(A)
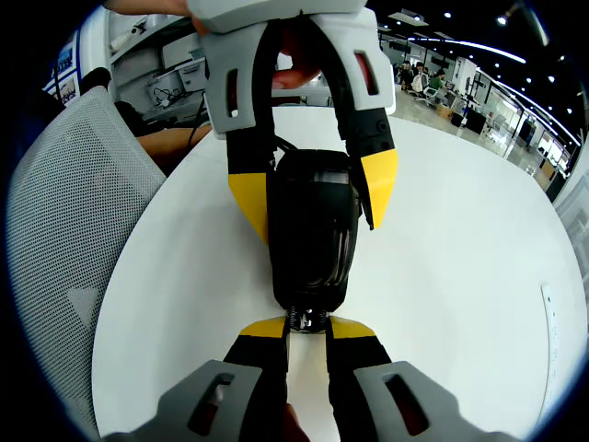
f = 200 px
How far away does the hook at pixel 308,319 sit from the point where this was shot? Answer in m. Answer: 0.110
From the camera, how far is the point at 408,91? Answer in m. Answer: 3.944
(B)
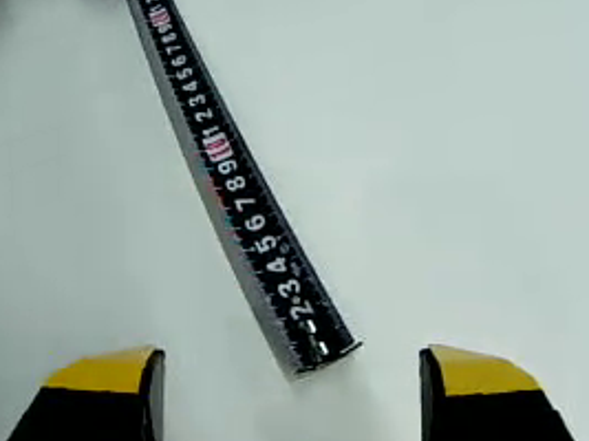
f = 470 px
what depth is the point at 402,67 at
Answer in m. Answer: 0.238
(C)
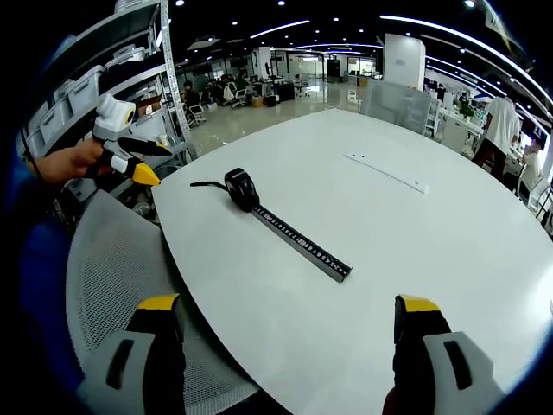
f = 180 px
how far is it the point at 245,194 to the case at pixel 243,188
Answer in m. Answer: 0.013
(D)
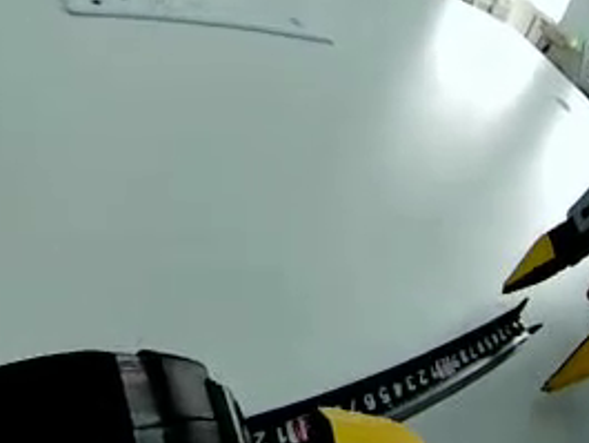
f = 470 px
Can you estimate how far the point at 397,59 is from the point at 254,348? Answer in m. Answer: 0.475
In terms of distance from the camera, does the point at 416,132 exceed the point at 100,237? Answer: Yep.
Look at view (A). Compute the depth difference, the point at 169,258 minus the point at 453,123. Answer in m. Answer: -2.769
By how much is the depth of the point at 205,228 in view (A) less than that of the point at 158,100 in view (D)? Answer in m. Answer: 0.126
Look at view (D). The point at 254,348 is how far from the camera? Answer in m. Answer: 0.210
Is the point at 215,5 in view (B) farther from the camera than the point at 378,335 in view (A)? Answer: Yep.
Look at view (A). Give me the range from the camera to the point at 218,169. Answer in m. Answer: 0.235
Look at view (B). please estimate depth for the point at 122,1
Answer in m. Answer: 0.264
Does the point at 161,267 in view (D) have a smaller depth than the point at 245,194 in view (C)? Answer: Yep.
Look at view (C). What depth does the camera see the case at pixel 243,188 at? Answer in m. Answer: 0.382
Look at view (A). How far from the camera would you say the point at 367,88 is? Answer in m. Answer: 0.077
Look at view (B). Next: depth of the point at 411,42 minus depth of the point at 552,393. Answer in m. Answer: 0.075
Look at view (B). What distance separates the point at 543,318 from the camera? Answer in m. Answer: 0.184
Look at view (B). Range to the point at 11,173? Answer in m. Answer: 0.214
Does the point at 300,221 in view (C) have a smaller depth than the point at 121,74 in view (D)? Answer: Nope.
